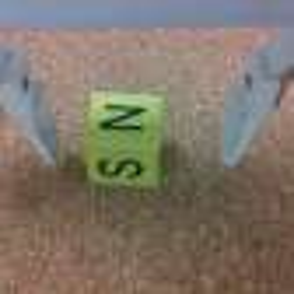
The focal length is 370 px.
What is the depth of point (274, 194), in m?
0.193
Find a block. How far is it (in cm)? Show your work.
Pixel: (124, 134)
Edges: (122, 96), (122, 183)
Apparent span = 183 - 96 = 87 px
Real span ≈ 4.4 cm
Distance from the camera = focal length × real span / apparent span = 370 × 4.4 / 87 = 18.7 cm
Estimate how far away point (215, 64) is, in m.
0.259
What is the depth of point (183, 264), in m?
0.168
